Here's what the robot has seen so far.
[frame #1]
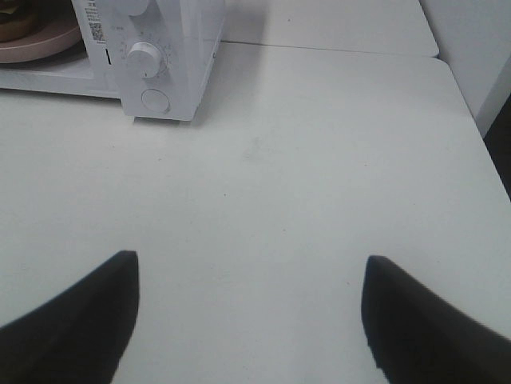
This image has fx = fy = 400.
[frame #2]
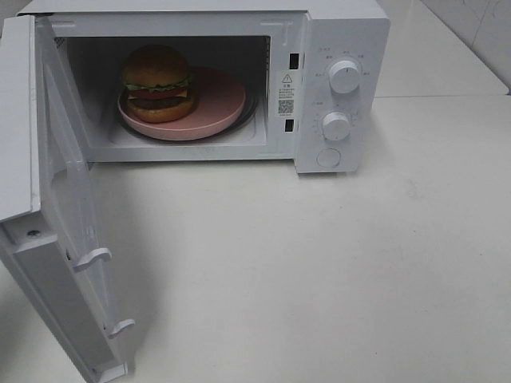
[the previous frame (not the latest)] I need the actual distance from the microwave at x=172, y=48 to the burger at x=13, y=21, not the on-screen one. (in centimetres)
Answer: 25 centimetres
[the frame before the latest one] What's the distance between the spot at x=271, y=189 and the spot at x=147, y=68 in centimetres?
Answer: 20 centimetres
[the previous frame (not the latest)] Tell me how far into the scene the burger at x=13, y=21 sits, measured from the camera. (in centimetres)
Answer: 54 centimetres
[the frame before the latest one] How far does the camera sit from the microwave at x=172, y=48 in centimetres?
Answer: 45 centimetres
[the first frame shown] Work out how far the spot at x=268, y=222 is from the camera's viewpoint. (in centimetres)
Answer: 43 centimetres
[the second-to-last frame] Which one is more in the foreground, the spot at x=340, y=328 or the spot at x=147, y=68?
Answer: the spot at x=340, y=328
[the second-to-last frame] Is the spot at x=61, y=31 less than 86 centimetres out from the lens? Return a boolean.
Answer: true
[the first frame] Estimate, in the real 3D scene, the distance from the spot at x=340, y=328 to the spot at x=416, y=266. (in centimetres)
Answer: 11 centimetres
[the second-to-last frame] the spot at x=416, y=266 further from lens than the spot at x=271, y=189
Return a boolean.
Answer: false
